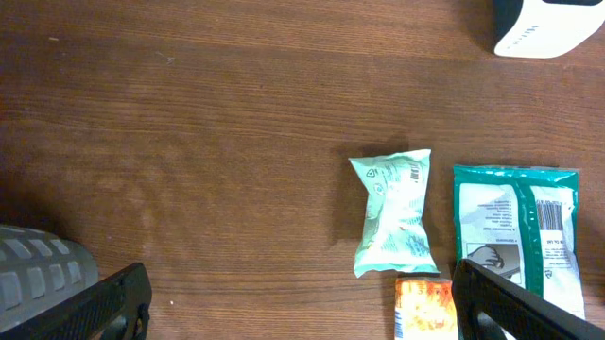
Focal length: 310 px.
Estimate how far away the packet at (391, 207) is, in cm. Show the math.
True size ≈ 10.9 cm
Opposite edges: (388, 156), (395, 269)
Size in pixels = √((395 − 388)² + (269 − 156)²) = 113 px
Depth = focal length × true size / size in pixels = 310 × 10.9 / 113 = 29.9 cm
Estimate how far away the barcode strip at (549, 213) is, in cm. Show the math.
True size ≈ 3.1 cm
Opposite edges: (549, 201), (550, 230)
Size in pixels = √((550 − 549)² + (230 − 201)²) = 29 px
Depth = focal length × true size / size in pixels = 310 × 3.1 / 29 = 33.1 cm
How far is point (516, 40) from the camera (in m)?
0.329
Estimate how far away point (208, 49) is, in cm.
34.3
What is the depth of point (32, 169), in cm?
31.2
